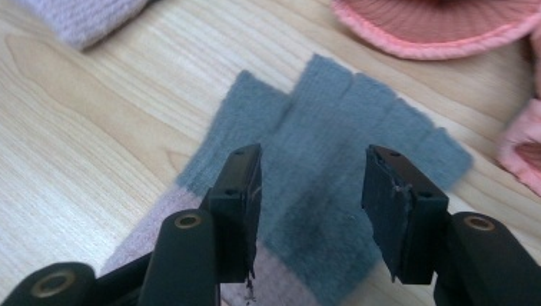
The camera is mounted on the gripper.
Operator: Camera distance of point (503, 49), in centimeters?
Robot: About 17.5 cm
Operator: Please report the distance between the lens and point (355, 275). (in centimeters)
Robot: About 13.3 cm
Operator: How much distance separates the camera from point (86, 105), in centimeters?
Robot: About 17.1 cm
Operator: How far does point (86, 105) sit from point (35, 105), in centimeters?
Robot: About 2.8 cm
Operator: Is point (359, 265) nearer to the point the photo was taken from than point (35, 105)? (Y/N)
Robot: Y
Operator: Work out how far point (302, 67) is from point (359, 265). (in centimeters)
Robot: About 10.8 cm
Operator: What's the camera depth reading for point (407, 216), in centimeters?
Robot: About 7.2 cm
